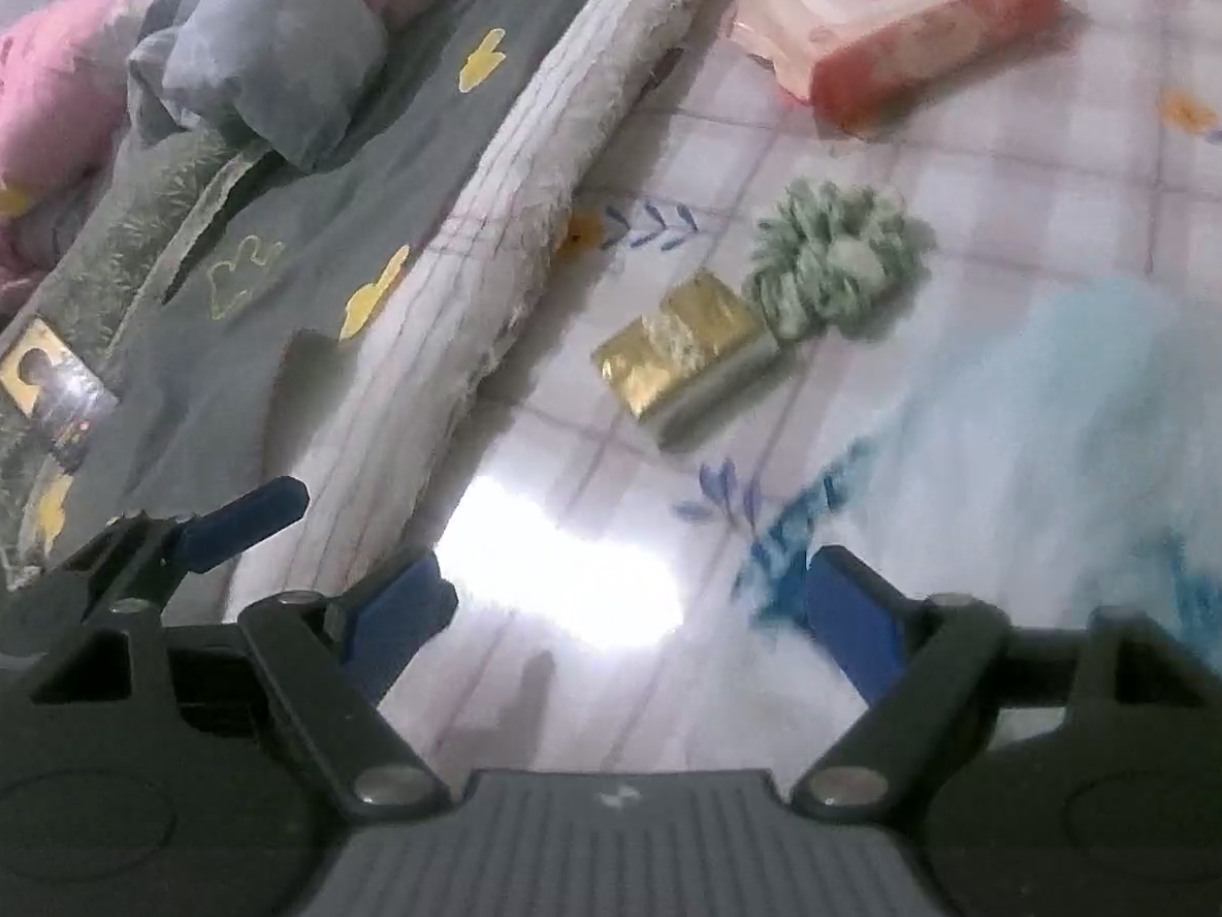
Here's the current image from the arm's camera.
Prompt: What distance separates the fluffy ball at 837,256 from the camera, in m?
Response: 0.36 m

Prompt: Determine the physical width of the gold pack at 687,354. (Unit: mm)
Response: 77 mm

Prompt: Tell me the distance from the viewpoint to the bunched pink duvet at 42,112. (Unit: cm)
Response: 77 cm

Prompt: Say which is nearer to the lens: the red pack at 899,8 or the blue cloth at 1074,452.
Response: The blue cloth

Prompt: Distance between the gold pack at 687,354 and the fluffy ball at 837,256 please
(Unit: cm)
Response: 9 cm

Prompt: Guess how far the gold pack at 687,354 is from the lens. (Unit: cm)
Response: 37 cm

